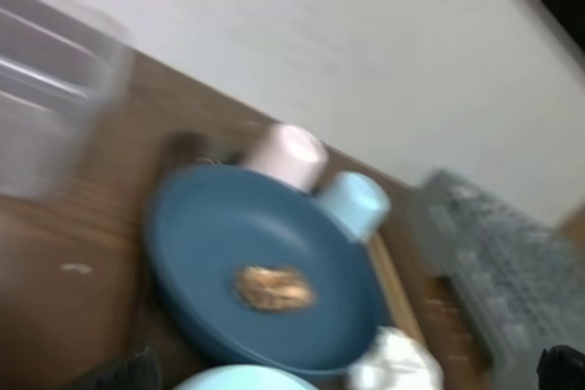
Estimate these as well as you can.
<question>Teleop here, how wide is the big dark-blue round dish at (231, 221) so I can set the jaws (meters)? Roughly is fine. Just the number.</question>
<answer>0.19</answer>
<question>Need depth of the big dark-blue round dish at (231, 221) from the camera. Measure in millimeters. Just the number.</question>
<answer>360</answer>
